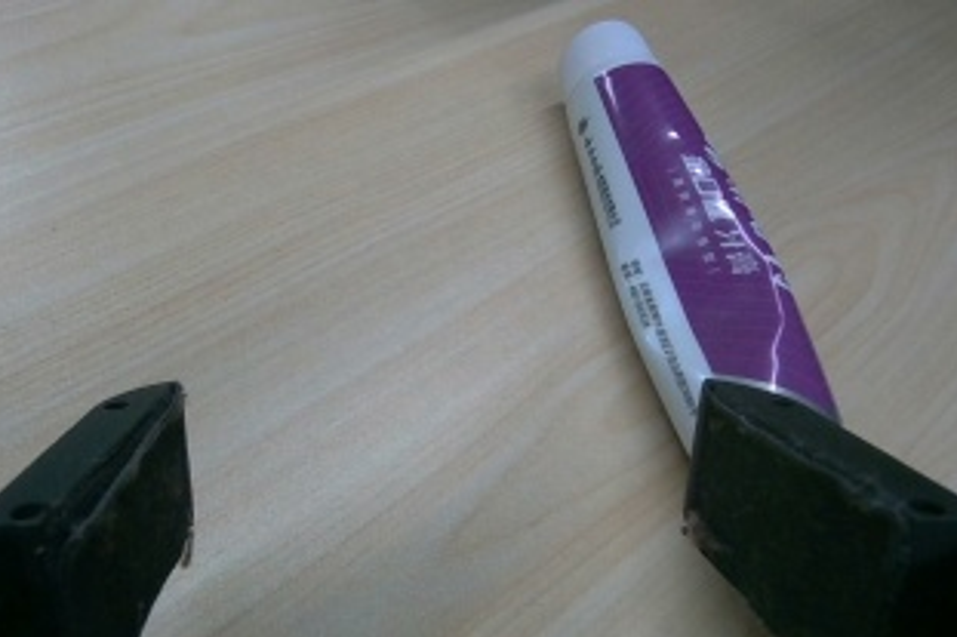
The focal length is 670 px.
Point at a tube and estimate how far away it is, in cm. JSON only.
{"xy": [703, 284], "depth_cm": 15.5}
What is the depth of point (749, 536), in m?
0.082
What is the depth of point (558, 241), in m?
0.184
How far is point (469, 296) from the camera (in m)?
0.168
